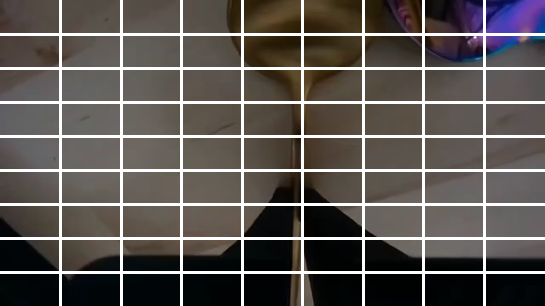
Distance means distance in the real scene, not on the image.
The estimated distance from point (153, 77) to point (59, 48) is 3 centimetres.
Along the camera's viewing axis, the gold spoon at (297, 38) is 8 centimetres out.
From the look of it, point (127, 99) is 9 centimetres from the camera.
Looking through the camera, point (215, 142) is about 9 centimetres away.
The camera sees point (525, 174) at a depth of 10 centimetres.
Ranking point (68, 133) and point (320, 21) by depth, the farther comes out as point (68, 133).
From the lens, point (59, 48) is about 8 centimetres away.
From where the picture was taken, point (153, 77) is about 8 centimetres away.
